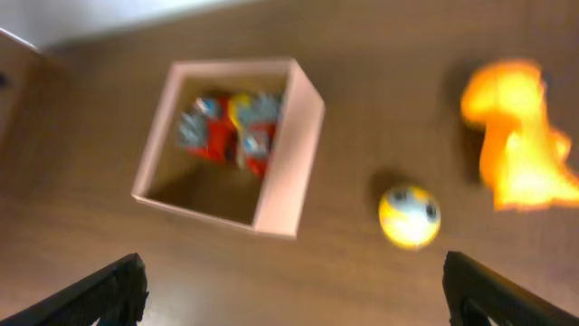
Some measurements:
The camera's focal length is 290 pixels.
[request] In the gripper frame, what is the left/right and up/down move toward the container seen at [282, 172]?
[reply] left 0.6 cm, then down 7.2 cm
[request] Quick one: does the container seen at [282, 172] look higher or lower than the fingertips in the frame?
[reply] higher
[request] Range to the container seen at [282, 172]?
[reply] 32.0 cm
